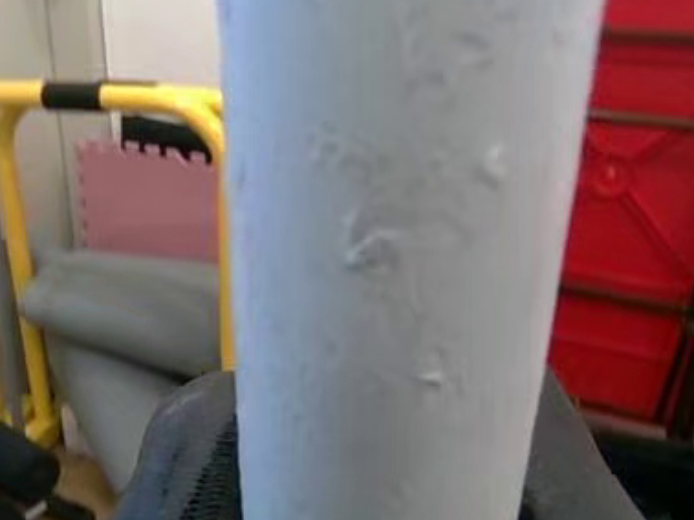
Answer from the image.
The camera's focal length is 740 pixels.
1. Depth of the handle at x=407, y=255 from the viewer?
5.9 cm.
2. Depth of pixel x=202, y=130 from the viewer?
103.1 cm.
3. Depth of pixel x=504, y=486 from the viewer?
6.1 cm.
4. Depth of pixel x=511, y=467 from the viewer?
6.1 cm.
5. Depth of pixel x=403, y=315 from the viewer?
6.0 cm.
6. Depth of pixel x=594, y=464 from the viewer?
7.3 cm.
